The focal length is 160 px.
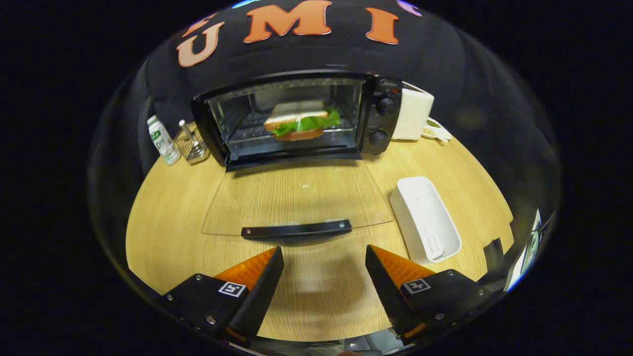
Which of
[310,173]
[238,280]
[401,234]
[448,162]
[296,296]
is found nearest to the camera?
[238,280]

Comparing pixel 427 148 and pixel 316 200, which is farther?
pixel 427 148

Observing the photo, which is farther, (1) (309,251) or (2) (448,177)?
(2) (448,177)

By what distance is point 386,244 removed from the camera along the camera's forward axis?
0.207 metres

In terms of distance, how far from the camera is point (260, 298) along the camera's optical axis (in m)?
0.071

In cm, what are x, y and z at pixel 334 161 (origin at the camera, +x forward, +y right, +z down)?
(31.0, 2.4, -5.2)

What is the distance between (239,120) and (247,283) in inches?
13.56

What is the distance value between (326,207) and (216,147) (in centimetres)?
22.0

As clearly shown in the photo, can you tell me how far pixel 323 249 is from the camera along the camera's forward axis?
0.204 meters

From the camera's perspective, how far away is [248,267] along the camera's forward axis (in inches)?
3.93

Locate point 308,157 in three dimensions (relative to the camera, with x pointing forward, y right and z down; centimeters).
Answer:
(27.8, -2.3, -5.3)

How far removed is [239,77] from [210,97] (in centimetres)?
5.4

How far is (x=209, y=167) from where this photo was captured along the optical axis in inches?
12.03

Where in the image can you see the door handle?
(296, 230)

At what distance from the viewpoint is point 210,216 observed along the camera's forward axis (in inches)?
8.98

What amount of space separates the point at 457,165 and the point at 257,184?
49.4 centimetres

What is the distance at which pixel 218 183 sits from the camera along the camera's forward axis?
0.905 feet

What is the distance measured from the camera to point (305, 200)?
25.4 centimetres
